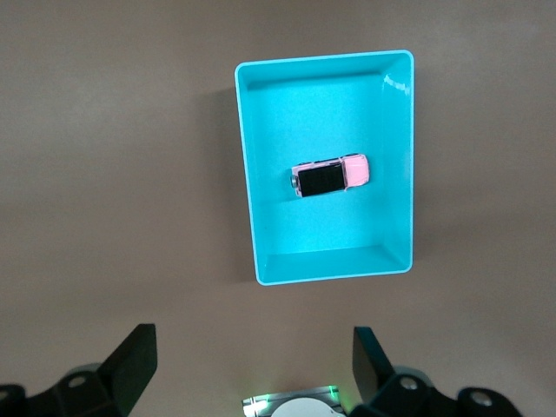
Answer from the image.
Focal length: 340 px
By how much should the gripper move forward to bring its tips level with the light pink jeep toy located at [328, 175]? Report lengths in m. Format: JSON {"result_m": 0.381}
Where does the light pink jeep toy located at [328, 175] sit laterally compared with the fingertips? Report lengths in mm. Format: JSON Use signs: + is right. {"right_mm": 92}
